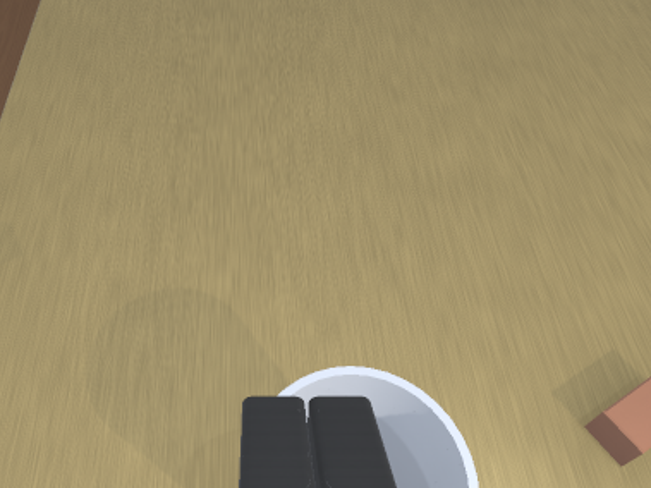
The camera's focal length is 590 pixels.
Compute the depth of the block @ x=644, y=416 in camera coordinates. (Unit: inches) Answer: approx. 11.4 inches
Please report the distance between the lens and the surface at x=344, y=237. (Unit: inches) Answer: approx. 14.3 inches
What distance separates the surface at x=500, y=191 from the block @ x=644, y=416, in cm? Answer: approx. 15.4 centimetres
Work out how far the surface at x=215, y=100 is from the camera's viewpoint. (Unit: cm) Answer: approx. 42.6 centimetres
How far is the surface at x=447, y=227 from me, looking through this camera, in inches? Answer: approx. 14.6 inches
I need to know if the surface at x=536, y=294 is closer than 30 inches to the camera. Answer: yes
